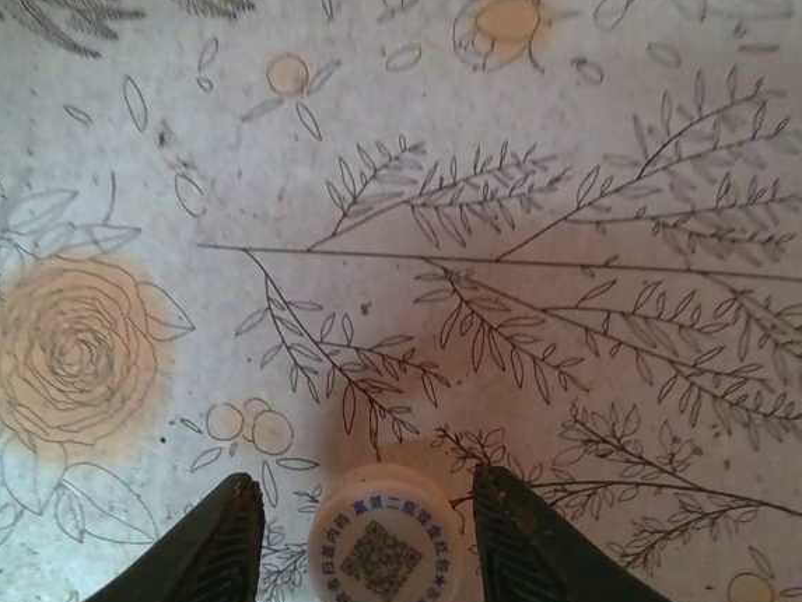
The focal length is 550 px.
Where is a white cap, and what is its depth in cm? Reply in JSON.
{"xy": [387, 541], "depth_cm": 9.6}
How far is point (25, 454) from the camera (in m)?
0.119
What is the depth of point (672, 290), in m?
0.111
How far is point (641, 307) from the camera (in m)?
0.111
